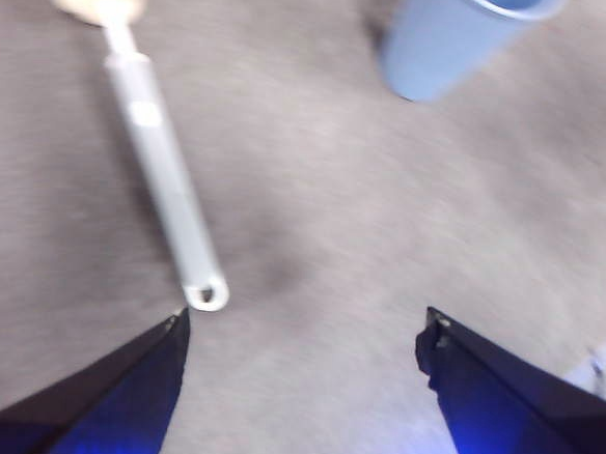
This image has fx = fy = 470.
From where the picture was taken, the spot at pixel (150, 128) is about 28.2 cm away.
The 3D distance between the spot at pixel (213, 401) and the spot at pixel (496, 287) comes to 28.6 cm.
The depth of the spot at pixel (224, 115) is 31.7 cm.
The spot at pixel (249, 225) is at a depth of 29.6 cm.
